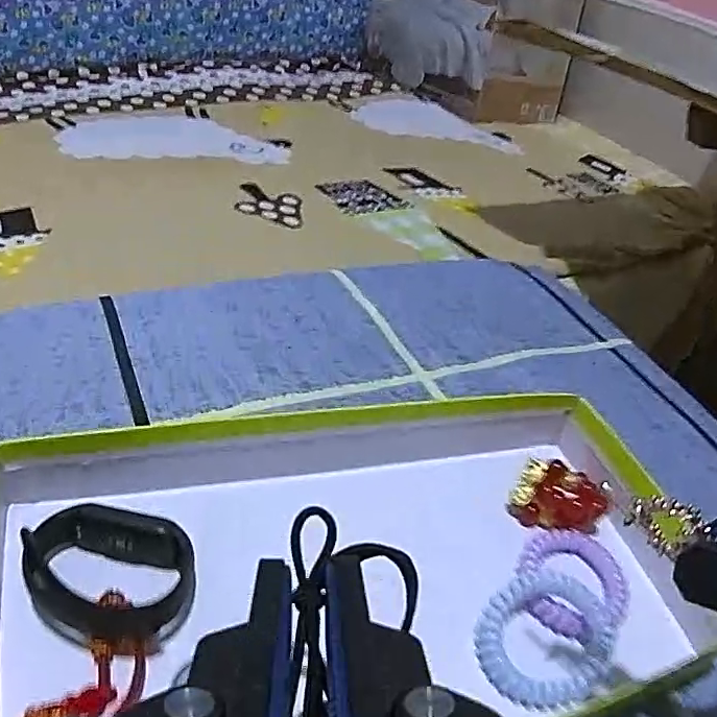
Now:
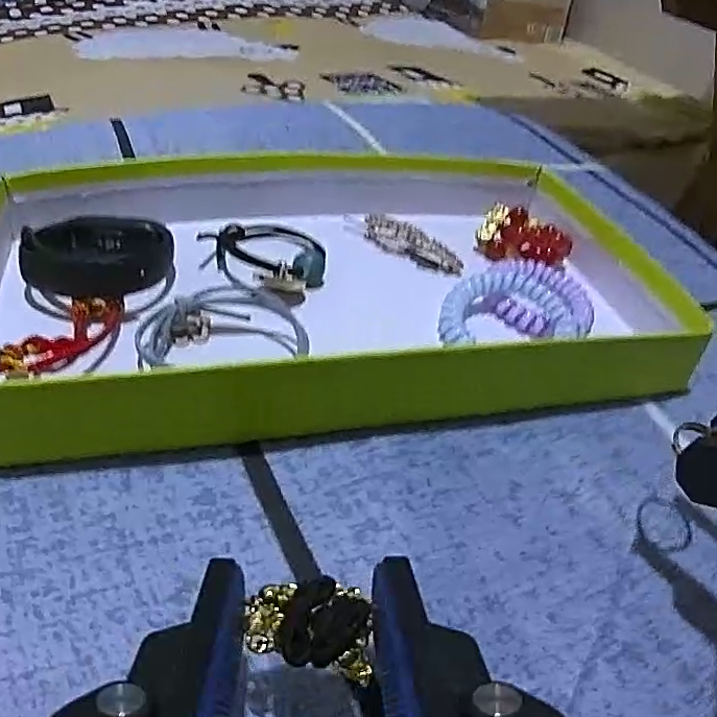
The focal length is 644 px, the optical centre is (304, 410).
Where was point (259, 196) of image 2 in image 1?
[276, 457]
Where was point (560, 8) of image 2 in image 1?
[555, 87]
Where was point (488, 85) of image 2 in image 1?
[488, 189]
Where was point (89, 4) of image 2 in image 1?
[72, 81]
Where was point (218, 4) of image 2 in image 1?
[206, 84]
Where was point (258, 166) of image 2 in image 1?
[277, 426]
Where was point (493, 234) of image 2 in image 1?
[528, 496]
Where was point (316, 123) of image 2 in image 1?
[327, 308]
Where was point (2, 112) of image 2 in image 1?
out of view
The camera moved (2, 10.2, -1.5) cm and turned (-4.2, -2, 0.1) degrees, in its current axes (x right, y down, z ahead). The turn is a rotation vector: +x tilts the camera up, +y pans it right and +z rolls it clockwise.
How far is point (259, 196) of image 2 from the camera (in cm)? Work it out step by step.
In image 1: (276, 457)
Lens distortion: too large to triangulate
Depth by eye: about 29.4 cm
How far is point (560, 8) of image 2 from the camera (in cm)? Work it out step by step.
In image 1: (555, 87)
Lens distortion: too large to triangulate
Depth by eye: about 117.7 cm
